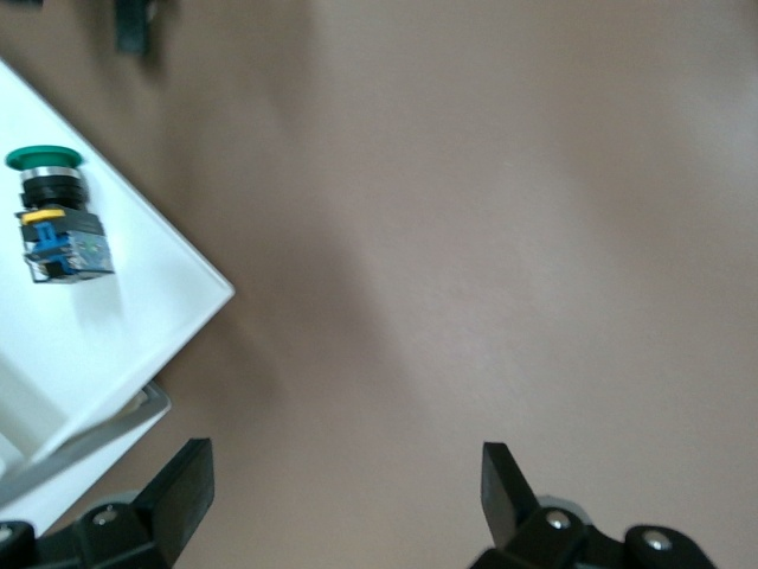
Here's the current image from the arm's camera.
Is the statement 'the button seen at (46, 213) is to the left of the gripper, as the camera sees it' true or false? Return JSON.

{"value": "true"}

To approach the button seen at (46, 213) from its side facing toward the gripper, should you come in from the right or left, in the camera's view? Return JSON.

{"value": "right"}

